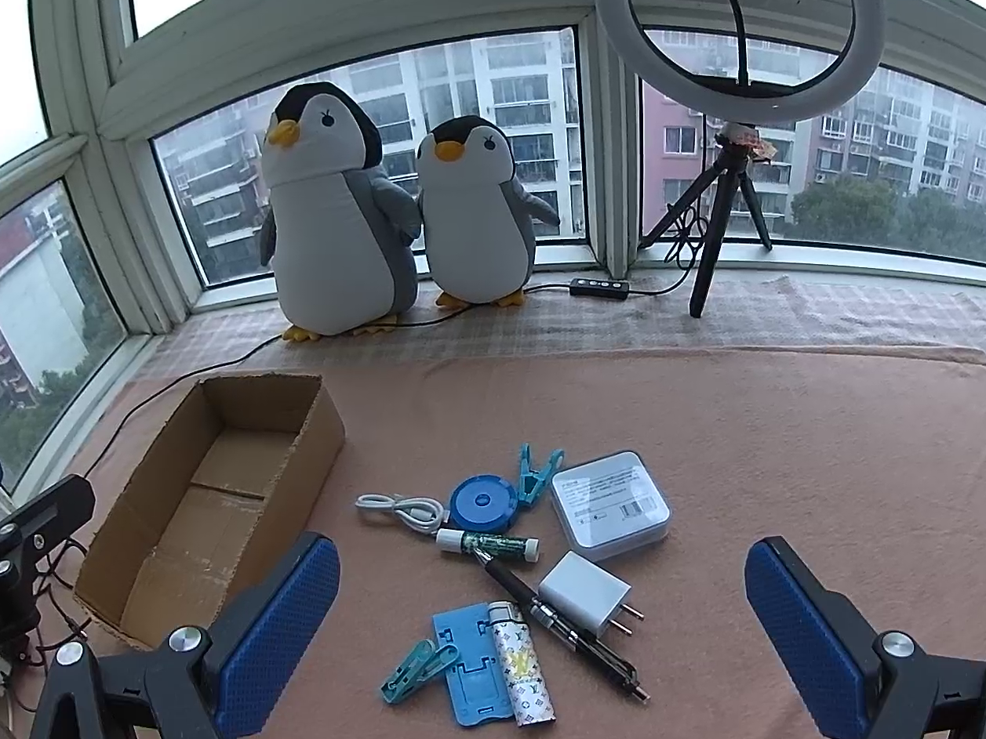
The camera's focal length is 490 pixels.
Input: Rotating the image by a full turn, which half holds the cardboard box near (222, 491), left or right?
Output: left
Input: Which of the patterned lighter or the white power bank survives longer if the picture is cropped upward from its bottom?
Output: the white power bank
